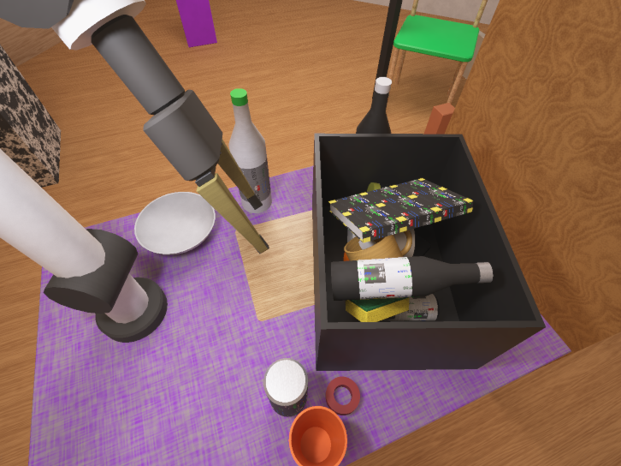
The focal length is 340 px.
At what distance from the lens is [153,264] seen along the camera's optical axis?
74.6cm

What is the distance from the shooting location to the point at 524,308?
1.567 ft

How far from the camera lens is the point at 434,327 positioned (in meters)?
0.446

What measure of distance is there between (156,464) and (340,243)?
1.725ft

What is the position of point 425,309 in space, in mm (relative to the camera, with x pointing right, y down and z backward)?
(219, 145, -639)

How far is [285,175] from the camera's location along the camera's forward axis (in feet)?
2.993

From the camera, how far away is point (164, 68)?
0.295 meters

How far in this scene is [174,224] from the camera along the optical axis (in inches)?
31.67

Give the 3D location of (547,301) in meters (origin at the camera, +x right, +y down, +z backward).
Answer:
(0.629, 0.182, -0.896)

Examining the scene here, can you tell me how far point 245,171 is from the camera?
28.30 inches

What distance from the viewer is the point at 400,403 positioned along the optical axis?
592mm

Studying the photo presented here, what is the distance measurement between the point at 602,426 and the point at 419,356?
3.897 feet

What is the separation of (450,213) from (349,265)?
0.645ft

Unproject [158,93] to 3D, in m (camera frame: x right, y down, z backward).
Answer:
(-0.132, -0.122, -0.293)

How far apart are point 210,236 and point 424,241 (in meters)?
0.498

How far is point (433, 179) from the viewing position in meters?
0.773

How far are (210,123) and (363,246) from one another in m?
0.352
